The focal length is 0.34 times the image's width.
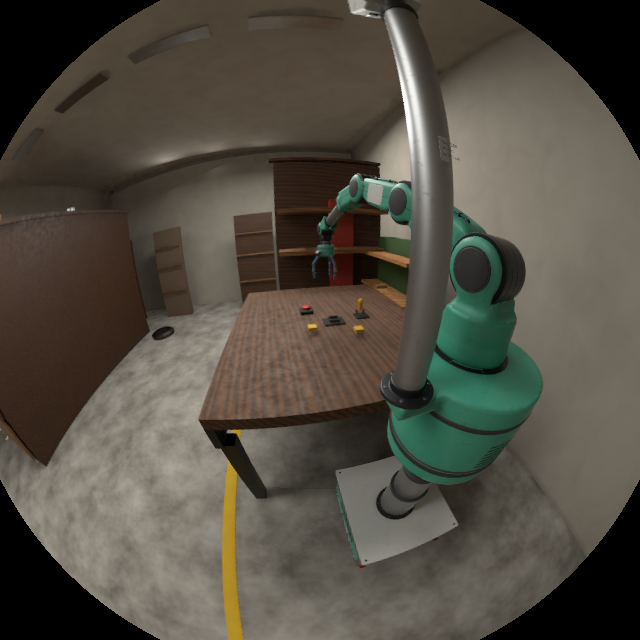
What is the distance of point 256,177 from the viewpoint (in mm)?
3619

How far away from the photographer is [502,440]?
250 mm

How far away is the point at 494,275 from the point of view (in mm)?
265

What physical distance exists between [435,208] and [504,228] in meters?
1.648

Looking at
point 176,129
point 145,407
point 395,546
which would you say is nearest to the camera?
point 395,546

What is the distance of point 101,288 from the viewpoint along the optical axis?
1.892 meters

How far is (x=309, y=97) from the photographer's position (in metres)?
1.713

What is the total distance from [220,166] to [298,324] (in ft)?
14.005

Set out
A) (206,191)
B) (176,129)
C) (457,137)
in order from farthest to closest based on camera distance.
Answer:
(206,191) > (176,129) > (457,137)

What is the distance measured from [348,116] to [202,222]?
3.469 metres

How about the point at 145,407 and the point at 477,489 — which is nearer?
the point at 477,489

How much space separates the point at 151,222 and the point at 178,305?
2.124 m

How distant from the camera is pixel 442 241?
19.9cm

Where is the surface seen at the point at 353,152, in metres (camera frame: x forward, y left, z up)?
(3.644, -0.726, 3.628)

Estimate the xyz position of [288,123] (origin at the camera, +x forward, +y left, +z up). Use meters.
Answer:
(2.440, 0.511, 3.189)

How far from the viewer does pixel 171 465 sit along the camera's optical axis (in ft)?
3.560

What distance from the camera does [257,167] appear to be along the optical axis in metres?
3.529

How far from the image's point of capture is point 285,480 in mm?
1129

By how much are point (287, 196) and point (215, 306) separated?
3.145m

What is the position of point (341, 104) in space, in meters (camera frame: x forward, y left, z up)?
(1.892, -0.296, 2.967)

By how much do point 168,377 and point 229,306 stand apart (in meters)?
2.385

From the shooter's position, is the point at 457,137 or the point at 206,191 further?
the point at 206,191

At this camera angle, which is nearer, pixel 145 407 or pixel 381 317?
pixel 381 317
